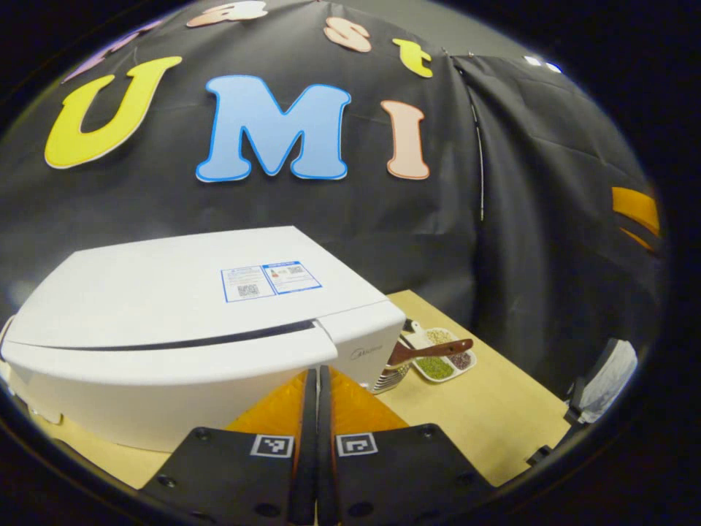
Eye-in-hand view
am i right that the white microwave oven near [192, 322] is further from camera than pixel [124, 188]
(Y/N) N
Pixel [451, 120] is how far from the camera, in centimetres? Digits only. 68.6
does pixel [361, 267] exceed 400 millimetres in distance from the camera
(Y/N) Y
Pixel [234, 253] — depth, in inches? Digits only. 10.5
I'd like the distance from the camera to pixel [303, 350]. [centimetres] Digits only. 14.5
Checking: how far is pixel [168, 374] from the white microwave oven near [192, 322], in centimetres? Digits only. 5.4
